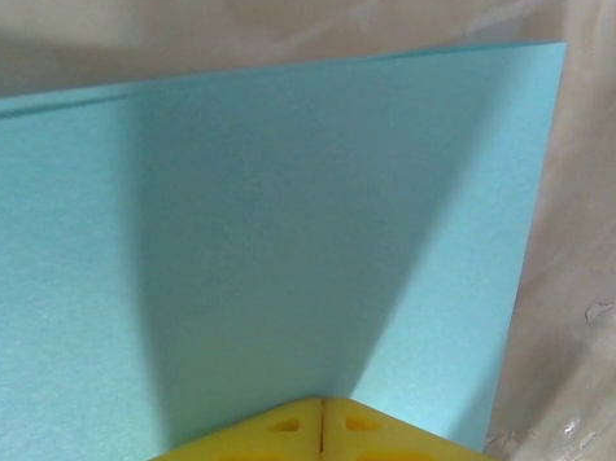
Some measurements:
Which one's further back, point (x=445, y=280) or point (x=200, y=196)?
Point (x=445, y=280) sits farther back.

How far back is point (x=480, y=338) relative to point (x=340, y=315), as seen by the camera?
Around 1.1 inches, I think.

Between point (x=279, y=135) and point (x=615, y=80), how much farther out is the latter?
by 1.7 inches

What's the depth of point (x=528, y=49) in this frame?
It's about 3.5 inches away.

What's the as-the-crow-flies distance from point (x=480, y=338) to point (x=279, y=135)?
That's roughly 2.9 inches.

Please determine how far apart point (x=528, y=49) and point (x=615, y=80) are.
It comes to 1.4 inches.

